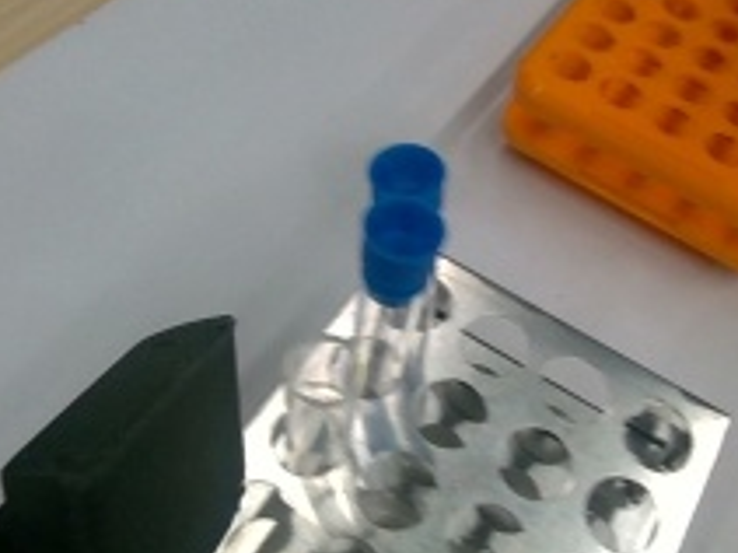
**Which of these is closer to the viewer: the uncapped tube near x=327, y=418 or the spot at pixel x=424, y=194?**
The spot at pixel x=424, y=194

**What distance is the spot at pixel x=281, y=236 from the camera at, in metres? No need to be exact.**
Around 0.30 m

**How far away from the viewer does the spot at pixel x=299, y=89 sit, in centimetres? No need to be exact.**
Around 34 cm

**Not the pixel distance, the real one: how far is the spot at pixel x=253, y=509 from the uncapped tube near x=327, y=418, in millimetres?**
Around 27 mm

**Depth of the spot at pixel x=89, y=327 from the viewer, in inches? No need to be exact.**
Around 11 in

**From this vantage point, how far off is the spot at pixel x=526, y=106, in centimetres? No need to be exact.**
Around 29 cm

